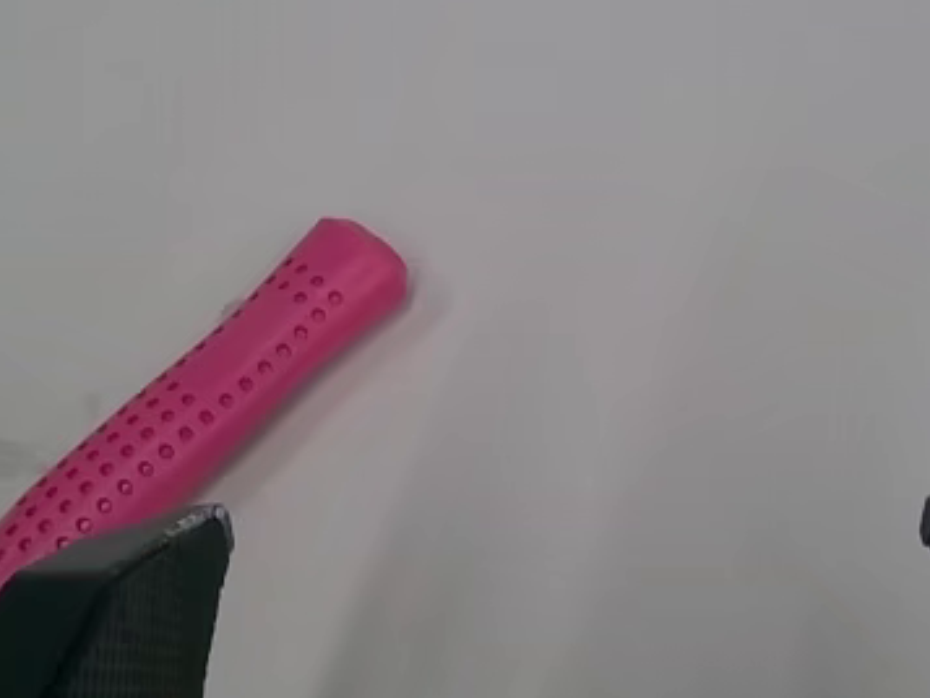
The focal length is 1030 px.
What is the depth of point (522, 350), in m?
0.191
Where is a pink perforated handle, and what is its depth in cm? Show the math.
Location: (337, 285)
Endpoints: (136, 397), (210, 478)
Apparent size = √((210 − 136)² + (478 − 397)²) = 110 px
Real size ≈ 1.9 cm
Depth = focal length × real size / apparent size = 1030 × 1.9 / 110 = 17.8 cm
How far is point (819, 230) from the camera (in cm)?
19.6
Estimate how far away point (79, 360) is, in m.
0.201
